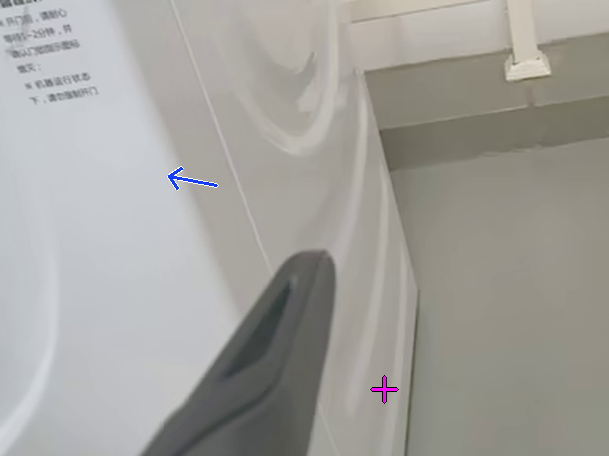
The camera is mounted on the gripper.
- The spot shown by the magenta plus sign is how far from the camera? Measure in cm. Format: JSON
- {"estimate_cm": 67.1}
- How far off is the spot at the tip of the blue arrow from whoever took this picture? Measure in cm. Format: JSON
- {"estimate_cm": 35.9}
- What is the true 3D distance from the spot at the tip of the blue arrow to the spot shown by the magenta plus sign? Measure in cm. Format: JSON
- {"estimate_cm": 37.3}
